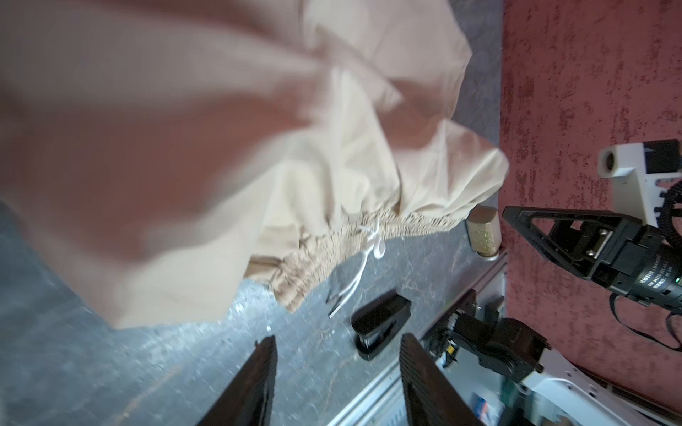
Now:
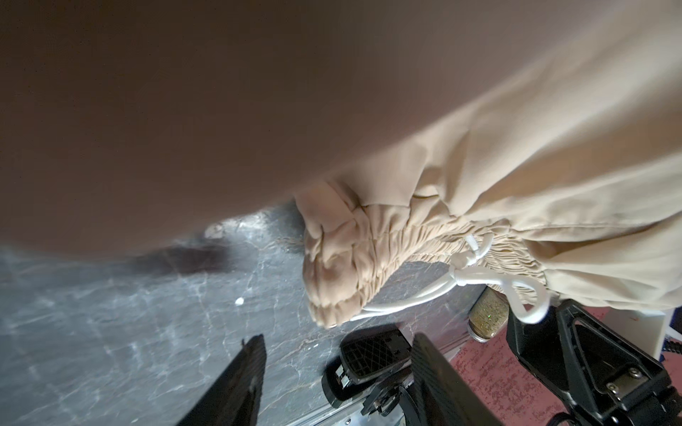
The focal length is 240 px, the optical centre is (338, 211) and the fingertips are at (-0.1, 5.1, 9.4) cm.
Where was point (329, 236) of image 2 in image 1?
[271, 280]
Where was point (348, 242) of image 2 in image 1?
[281, 277]
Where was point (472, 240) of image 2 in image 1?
[364, 227]
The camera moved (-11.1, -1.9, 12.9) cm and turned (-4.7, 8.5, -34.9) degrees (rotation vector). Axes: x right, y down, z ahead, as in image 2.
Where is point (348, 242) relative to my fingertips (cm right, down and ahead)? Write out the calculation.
Same point in image 1: (281, 277)
Lens distortion: small
Without the rotation = (281, 277) rotated by (4.7, -8.5, 34.9) degrees = (221, 204)
Parallax in x = 221 − 348 = -127 px
Pixels from centre = 221 − 338 = -117 px
Depth = (focal length × move right − pixels from centre × move ahead) ÷ parallax = (240 × (-11.1) − (-117) × 12.9) ÷ (-127) = (-2664 − (-1509.3)) ÷ (-127) = -1154.7 ÷ (-127) = 9.1 cm
Right of the camera = (x − centre x) × depth ÷ focal length = (348 − 338) × 9.1 ÷ 240 = 0.4 cm
Down from the camera = (y − centre y) × depth ÷ focal length = (242 − 211) × 9.1 ÷ 240 = 1.2 cm
From the fingertips = (right, down, depth) − fingertips = (0.4, 1.2, 9.1) − (-0.1, 5.1, 9.4) = (0.5, -3.9, -0.3) cm
Is that point where the fingertips would close? no
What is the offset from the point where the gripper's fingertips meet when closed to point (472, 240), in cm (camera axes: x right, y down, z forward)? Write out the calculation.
Same point in image 1: (364, 227)
Lens distortion: small
Without the rotation = (364, 227) rotated by (4.7, -8.5, 34.9) degrees = (322, 210)
Parallax in x = 322 − 472 = -150 px
Pixels from centre = 322 − 338 = -16 px
Depth = (focal length × move right − pixels from centre × move ahead) ÷ parallax = (240 × (-11.1) − (-16) × 12.9) ÷ (-150) = (-2664 − (-206.4)) ÷ (-150) = -2457.6 ÷ (-150) = 16.4 cm
Right of the camera = (x − centre x) × depth ÷ focal length = (472 − 338) × 16.4 ÷ 240 = 9.2 cm
Down from the camera = (y − centre y) × depth ÷ focal length = (240 − 211) × 16.4 ÷ 240 = 2.0 cm
From the fingertips = (right, down, depth) − fingertips = (9.2, 2.0, 16.4) − (-0.1, 5.1, 9.4) = (9.3, -3.1, 7.0) cm
Is that point where the fingertips would close? no
